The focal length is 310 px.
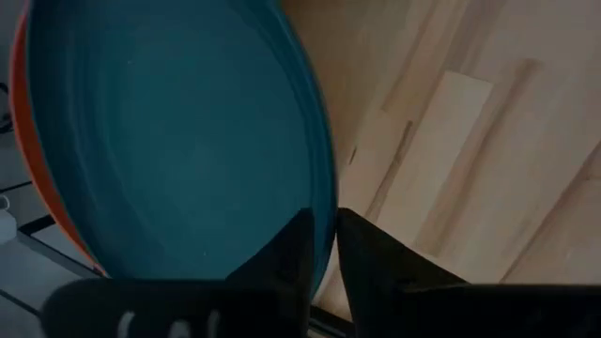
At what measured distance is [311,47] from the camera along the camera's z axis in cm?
28.3

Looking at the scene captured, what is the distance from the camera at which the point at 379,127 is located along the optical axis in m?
0.287

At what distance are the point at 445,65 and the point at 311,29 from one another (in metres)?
0.122

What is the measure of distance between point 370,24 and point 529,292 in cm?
27.1

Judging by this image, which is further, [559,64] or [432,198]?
[432,198]

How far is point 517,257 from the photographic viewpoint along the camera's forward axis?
286 mm

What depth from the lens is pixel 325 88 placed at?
0.955ft

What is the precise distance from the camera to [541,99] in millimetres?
243

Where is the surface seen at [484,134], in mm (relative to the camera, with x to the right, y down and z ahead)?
(158, -32, 263)

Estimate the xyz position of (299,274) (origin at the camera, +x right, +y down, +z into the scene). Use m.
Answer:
(-0.001, 0.021, 0.062)

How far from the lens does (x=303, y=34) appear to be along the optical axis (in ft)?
0.923

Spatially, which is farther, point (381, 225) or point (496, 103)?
point (381, 225)

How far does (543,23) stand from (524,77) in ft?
0.130

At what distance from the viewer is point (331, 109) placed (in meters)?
0.295

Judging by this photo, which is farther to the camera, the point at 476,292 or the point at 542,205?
the point at 542,205

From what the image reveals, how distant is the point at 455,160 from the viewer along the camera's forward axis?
276mm

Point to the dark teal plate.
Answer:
[189,141]

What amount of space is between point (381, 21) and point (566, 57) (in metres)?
0.144
